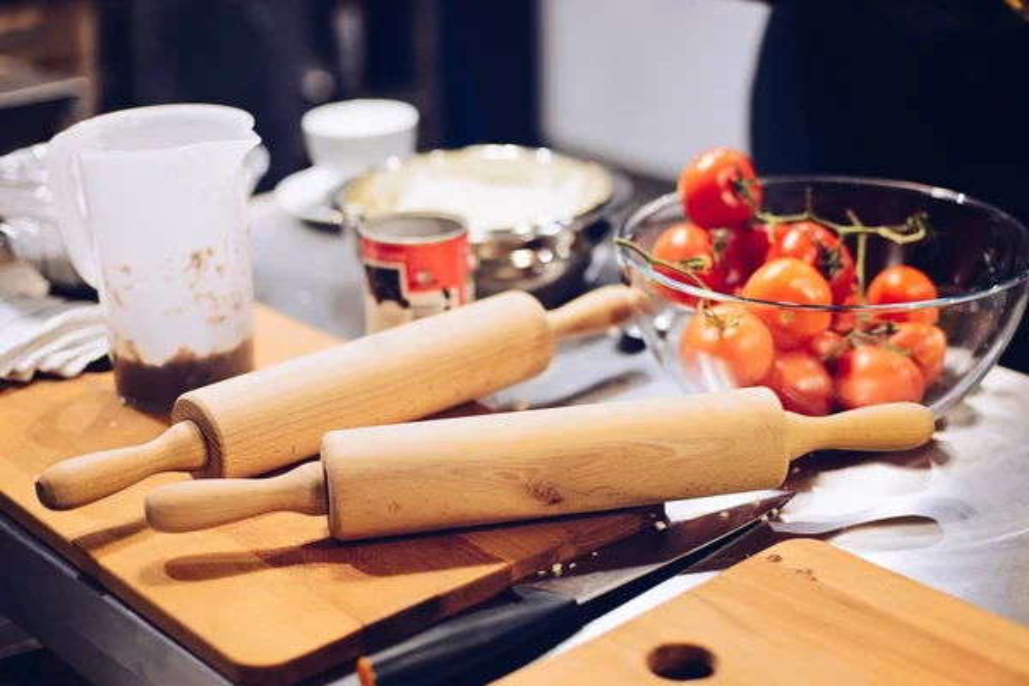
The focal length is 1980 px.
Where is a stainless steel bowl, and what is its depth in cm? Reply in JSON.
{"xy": [513, 242], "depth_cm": 145.9}
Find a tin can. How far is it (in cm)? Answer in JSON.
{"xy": [414, 268], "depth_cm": 136.0}
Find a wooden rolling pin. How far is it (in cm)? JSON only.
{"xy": [537, 463], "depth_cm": 114.2}
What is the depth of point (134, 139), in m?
1.325
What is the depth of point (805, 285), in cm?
124.2
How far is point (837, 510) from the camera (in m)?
1.207
